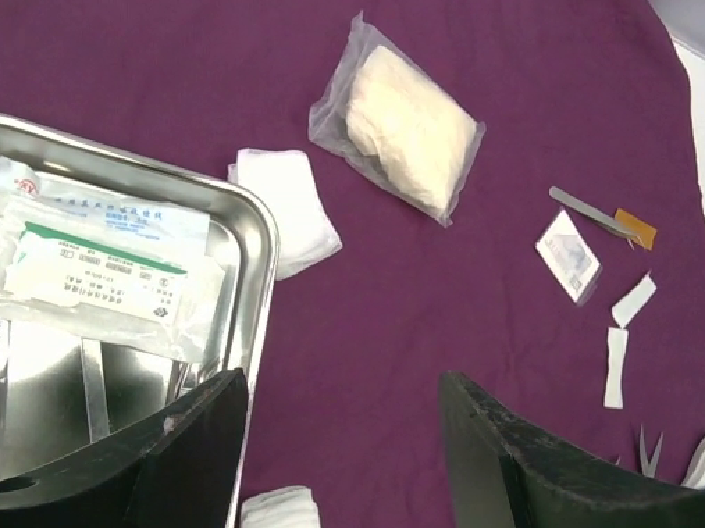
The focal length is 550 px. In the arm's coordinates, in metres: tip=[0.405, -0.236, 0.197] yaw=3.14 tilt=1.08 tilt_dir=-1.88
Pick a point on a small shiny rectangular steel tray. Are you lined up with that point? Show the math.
Small shiny rectangular steel tray: at (259, 257)
Going straight down, the gripper lands at: (196, 381)
Error right in the picture ~ 0.026 m
Error up in the picture ~ 0.068 m
Picture right, in the arm's axes = (cos(yaw), sin(yaw)) = (cos(3.14), sin(3.14)) = (-1.000, 0.002)
Picture up, in the arm's axes = (-sin(yaw), cos(yaw)) = (-0.002, -1.000)
Move = error right * picture right + error up * picture up = 0.026 * (-1.000, 0.002) + 0.068 * (-0.002, -1.000) = (-0.026, -0.068) m
Goal = tip + move = (0.405, -0.236) + (-0.026, -0.068) = (0.379, -0.304) m
Length of the move = sqrt((-0.026)**2 + (-0.068)**2) = 0.073 m
Lined up (within 0.02 m)? 0.073 >= 0.02, so no
